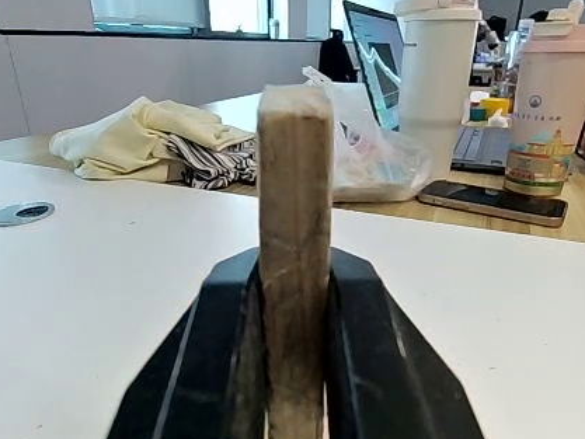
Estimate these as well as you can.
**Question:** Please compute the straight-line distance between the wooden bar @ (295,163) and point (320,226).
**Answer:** 0.5 in

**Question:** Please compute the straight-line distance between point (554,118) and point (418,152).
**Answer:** 5.5 in

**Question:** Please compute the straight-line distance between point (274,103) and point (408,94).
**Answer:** 20.5 in

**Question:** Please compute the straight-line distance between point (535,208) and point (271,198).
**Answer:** 18.0 in

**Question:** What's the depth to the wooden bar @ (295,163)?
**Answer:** 2.9 in

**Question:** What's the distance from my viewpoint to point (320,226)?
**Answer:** 2.9 in

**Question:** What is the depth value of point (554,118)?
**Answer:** 18.1 in

